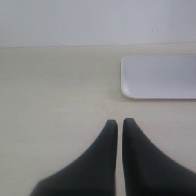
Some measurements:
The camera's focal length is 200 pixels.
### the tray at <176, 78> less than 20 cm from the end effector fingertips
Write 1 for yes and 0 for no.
0

